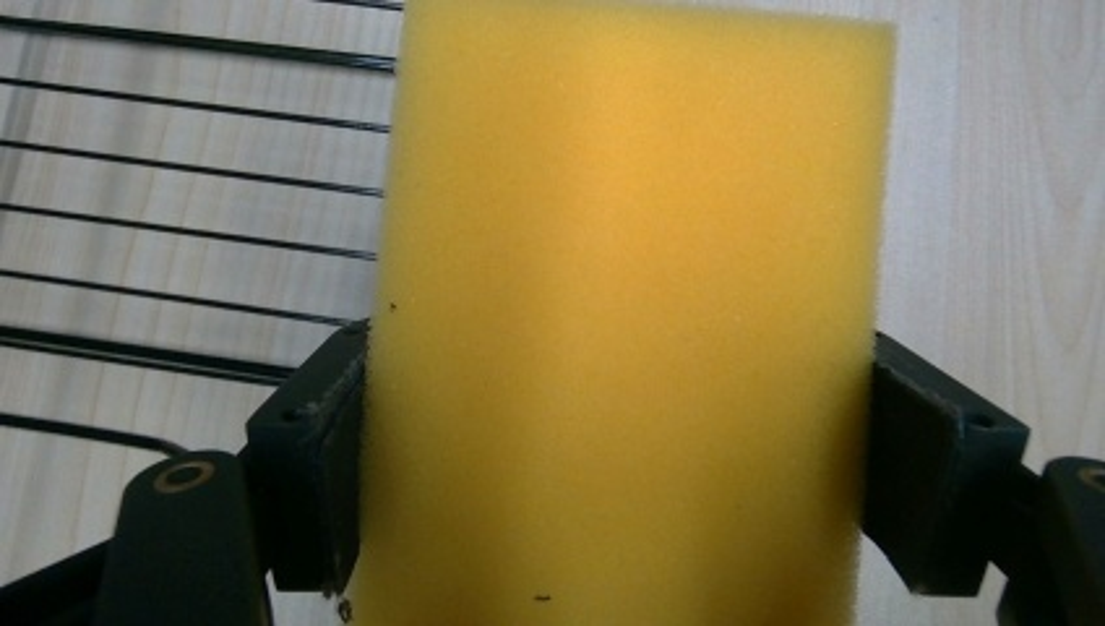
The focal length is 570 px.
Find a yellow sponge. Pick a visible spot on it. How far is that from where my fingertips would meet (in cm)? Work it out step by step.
Where the fingertips would meet: pixel (600, 350), depth ≈ 11.4 cm
Yellow sponge: pixel (624, 316), depth ≈ 7.0 cm
Forward = object depth - fingertip depth = 7.0 - 11.4 = -4.4 cm
Right of the fingertips ≈ -0.1 cm
Down from the fingertips ≈ -0.7 cm
Straight-line distance = √(forward² + right² + down²) = √((-4.4)² + (-0.1)² + (-0.7)²) = 4.5 cm
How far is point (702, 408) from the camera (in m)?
0.072
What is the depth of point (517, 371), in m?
0.071
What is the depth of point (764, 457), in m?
0.073
